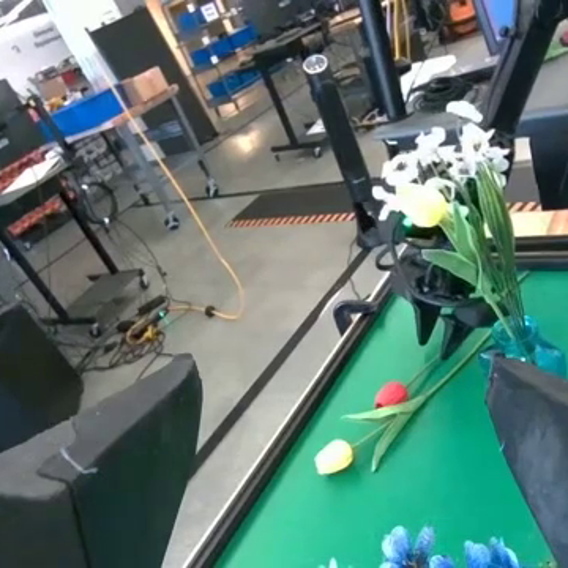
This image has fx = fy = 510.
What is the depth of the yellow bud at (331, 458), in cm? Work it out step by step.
Actual size ≈ 4.8 cm
Edges: (316, 466), (351, 448)
Apparent size = √((351 - 316)² + (466 - 448)²) = 39 px
Distance = focal length · actual size / apparent size = 510 · 4.8 / 39 = 62.8 cm
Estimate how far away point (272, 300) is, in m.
2.775
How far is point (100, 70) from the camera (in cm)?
508.7
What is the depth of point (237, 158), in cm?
540.9
